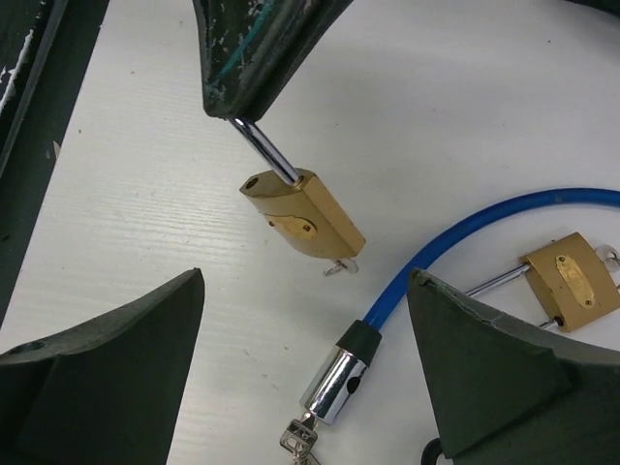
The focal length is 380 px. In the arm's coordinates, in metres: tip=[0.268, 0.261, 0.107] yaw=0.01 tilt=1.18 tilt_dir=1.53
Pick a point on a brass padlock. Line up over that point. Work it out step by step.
Brass padlock: at (302, 210)
Spot straight below the gripper: (287, 304)
Offset right in the image ≈ -0.003 m
Offset up in the image ≈ 0.023 m
Image right, in the arm's axes = (cos(yaw), sin(yaw)) = (cos(0.01), sin(0.01)) = (1.000, 0.010)
Image up, in the arm's axes = (-sin(yaw), cos(yaw)) = (-0.010, 1.000)
Move = offset right * image right + offset up * image up = -0.003 * (1.000, 0.010) + 0.023 * (-0.010, 1.000) = (-0.003, 0.023) m
Target = tip + move = (0.268, 0.261) + (-0.003, 0.023) = (0.265, 0.284) m
Distance to move = sqrt((-0.003)^2 + 0.023^2) = 0.023 m
Lined up to begin with (within 0.02 m)? 0.023 >= 0.02, so no
